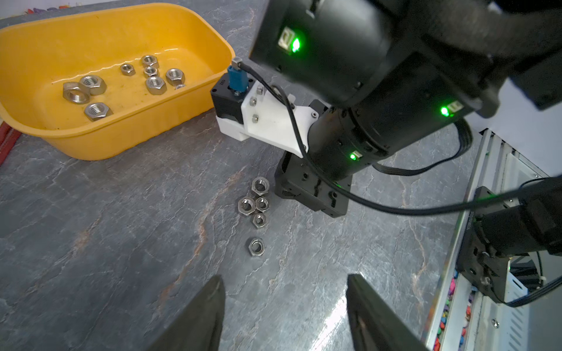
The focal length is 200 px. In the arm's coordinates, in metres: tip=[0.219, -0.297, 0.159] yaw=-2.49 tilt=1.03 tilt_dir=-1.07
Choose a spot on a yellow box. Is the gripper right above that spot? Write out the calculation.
Yellow box: at (53, 50)
Where the gripper would land: (250, 293)
Gap right in the image: about -0.272 m
Gap up in the image: about 0.244 m
Image right, in the arm's axes = (cos(yaw), sin(yaw)) = (cos(-2.49), sin(-2.49)) = (-0.795, -0.606)
Image up, in the arm's axes = (-sin(yaw), cos(yaw)) = (0.606, -0.795)
Move = gap right * image right + gap up * image up = -0.272 * (-0.795, -0.606) + 0.244 * (0.606, -0.795) = (0.364, -0.029) m
Target = tip + move = (0.219, -0.297) + (0.364, -0.029) = (0.583, -0.326) m
Distance to move = sqrt(0.364^2 + (-0.029)^2) = 0.365 m
Lined up (within 0.02 m)? 0.365 >= 0.02, so no
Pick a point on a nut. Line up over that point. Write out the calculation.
Nut: at (75, 94)
Where the gripper would land: (250, 293)
Gap right in the image: about -0.245 m
Gap up in the image: about 0.205 m
Image right, in the arm's axes = (cos(yaw), sin(yaw)) = (cos(-2.49), sin(-2.49)) = (-0.795, -0.606)
Image up, in the arm's axes = (-sin(yaw), cos(yaw)) = (0.606, -0.795)
Move = gap right * image right + gap up * image up = -0.245 * (-0.795, -0.606) + 0.205 * (0.606, -0.795) = (0.319, -0.015) m
Target = tip + move = (0.219, -0.297) + (0.319, -0.015) = (0.538, -0.312) m
Distance to move = sqrt(0.319^2 + (-0.015)^2) = 0.319 m
Lined up before the move (within 0.02 m)? 0.319 >= 0.02, so no
